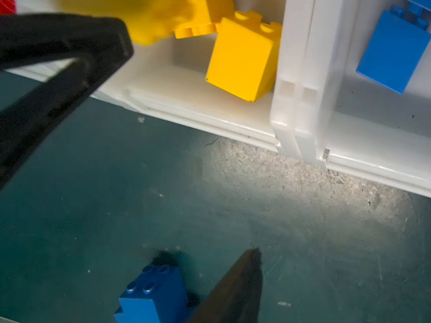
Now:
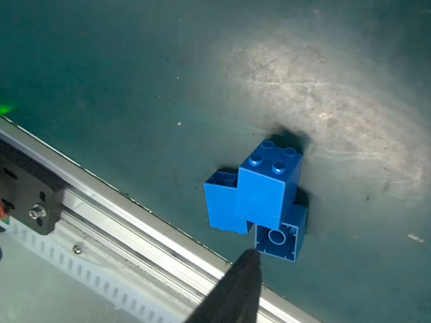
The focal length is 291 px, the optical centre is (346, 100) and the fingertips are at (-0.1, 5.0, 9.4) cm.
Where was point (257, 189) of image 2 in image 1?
[137, 310]
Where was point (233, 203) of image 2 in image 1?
out of view
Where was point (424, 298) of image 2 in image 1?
out of view
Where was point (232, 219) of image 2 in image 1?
out of view
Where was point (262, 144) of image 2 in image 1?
[143, 270]
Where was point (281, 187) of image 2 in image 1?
[151, 304]
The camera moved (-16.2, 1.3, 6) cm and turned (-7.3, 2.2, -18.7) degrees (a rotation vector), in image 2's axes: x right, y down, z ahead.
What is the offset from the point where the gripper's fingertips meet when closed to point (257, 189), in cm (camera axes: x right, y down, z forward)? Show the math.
In image 1: (137, 310)
Lens distortion: small
Without the rotation = (137, 310) rotated by (7.3, -2.2, 18.7) degrees = (85, 190)
Shift in x = 85 - 257 = -172 px
Pixels from centre = 85 - 346 = -261 px
Depth = (focal length * move right - pixels from centre * move ahead) / shift = (291 * (-16.2) - (-261) * 6) / (-172) = (-4714.2 - (-1566)) / (-172) = -3148.2 / (-172) = 18.3 cm
Right of the camera ≈ -5.6 cm
Down from the camera ≈ 5.2 cm
Offset = (right, down, depth) - fingertips = (-5.6, 5.2, 18.3) - (-0.1, 5.0, 9.4) = (-5.5, 0.2, 8.9) cm
Is that point where the fingertips would close? no
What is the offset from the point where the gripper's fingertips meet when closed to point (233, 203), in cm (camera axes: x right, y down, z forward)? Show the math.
In image 1: out of view, so can't triangulate
Depth ≈ 21.3 cm
Right of the camera ≈ -8.4 cm
Down from the camera ≈ 7.1 cm
Offset = (right, down, depth) - fingertips = (-8.4, 7.1, 21.3) - (-0.1, 5.0, 9.4) = (-8.3, 2.1, 11.9) cm
Is that point where the fingertips would close? no
